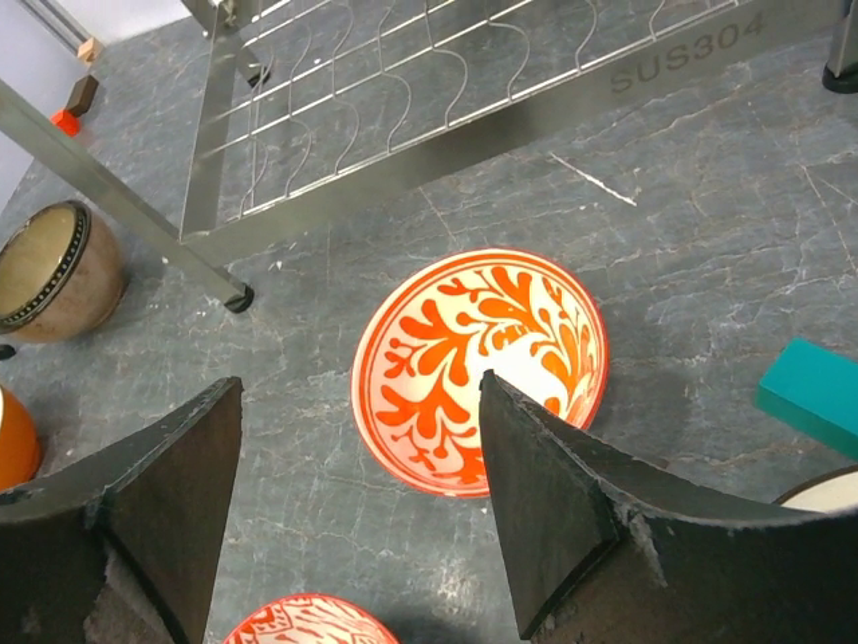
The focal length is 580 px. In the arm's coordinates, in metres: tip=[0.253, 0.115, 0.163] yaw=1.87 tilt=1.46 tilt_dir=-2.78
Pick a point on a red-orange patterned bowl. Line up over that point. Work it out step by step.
Red-orange patterned bowl: at (471, 349)
Where the gripper would land: (523, 516)
Gap right in the picture ≈ -0.010 m
Gap up in the picture ≈ 0.079 m
Picture right, in the arm's axes = (cos(yaw), sin(yaw)) = (cos(1.87), sin(1.87)) = (-0.295, 0.956)
Picture up, in the arm's axes = (-sin(yaw), cos(yaw)) = (-0.956, -0.295)
Move = gap right × picture right + gap up × picture up = -0.010 × (-0.295, 0.956) + 0.079 × (-0.956, -0.295) = (-0.073, -0.033) m
New position = tip + move = (0.253, 0.115) + (-0.073, -0.033) = (0.180, 0.082) m
Length of the move = √((-0.073)² + (-0.033)²) = 0.080 m
Already lined up (within 0.02 m)? 0.080 ≥ 0.02, so no
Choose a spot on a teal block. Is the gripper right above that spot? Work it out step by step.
Teal block: at (846, 399)
Where the gripper would land: (523, 516)
Gap right in the picture ≈ 0.128 m
Gap up in the picture ≈ 0.021 m
Picture right, in the arm's axes = (cos(yaw), sin(yaw)) = (cos(1.87), sin(1.87)) = (-0.295, 0.956)
Picture up, in the arm's axes = (-sin(yaw), cos(yaw)) = (-0.956, -0.295)
Move = gap right × picture right + gap up × picture up = 0.128 × (-0.295, 0.956) + 0.021 × (-0.956, -0.295) = (-0.058, 0.116) m
New position = tip + move = (0.253, 0.115) + (-0.058, 0.116) = (0.195, 0.231) m
Length of the move = √((-0.058)² + 0.116²) = 0.130 m
Lined up (within 0.02 m)? 0.130 ≥ 0.02, so no
